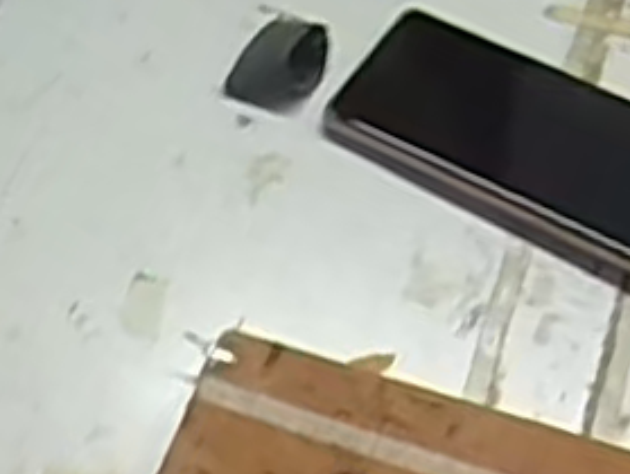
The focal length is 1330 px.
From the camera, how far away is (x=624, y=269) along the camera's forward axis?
0.510 meters

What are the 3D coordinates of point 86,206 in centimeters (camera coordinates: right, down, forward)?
(-9.4, -1.2, 54.3)

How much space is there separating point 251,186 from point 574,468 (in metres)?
0.174

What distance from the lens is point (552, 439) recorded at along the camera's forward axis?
46.6cm

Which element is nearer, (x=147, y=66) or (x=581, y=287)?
(x=581, y=287)

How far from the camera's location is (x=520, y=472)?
46.0 centimetres

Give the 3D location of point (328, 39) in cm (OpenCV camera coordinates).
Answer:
(0.6, -8.6, 57.6)

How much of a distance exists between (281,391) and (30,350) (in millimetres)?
101

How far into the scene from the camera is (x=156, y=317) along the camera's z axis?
20.15 inches

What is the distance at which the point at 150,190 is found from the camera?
545 mm

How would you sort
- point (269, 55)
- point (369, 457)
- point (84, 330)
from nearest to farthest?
point (369, 457) → point (84, 330) → point (269, 55)

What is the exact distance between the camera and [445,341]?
50.7cm

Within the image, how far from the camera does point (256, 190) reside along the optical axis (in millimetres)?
544

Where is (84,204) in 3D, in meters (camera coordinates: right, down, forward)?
(-0.095, -0.013, 0.544)

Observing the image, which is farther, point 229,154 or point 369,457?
point 229,154

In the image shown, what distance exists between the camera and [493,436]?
0.466 meters

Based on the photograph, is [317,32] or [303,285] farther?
[317,32]

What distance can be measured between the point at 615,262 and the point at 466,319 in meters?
0.061

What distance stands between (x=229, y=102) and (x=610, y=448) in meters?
0.219

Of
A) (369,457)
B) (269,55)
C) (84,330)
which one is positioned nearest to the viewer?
(369,457)

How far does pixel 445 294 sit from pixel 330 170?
7.4 cm

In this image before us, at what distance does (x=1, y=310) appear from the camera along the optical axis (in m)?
0.516

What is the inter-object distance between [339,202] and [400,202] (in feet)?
0.081
